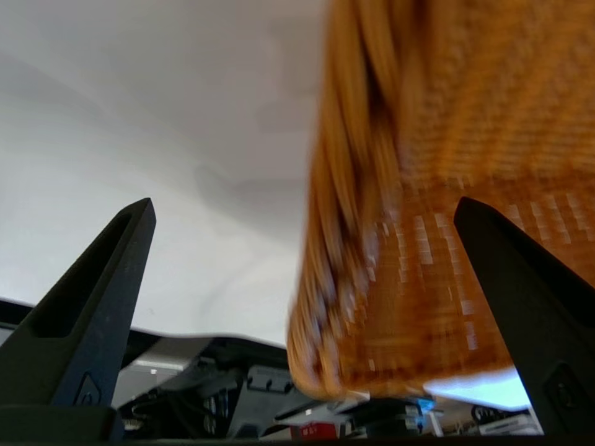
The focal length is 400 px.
1. Depth estimate for point 426,144, please.
6.6 inches
2. By how much does the camera's distance to point 286,266 exceed its distance to point 488,358?
3.2 inches
3. point 522,351 or point 560,80 nearer to camera
Point 522,351
4. Find the depth of point 124,266.
3.7 inches
5. Please compute the straight-line distance between point 286,266 and point 209,36.
5.6 inches
6. Let me know the depth of point 209,36.
5.0 inches
7. Estimate how far point 522,351 lies from point 560,80 in the physical scene.
4.6 inches
8. What's the spatial distance between point 124,266 and point 426,144?
5.0 inches
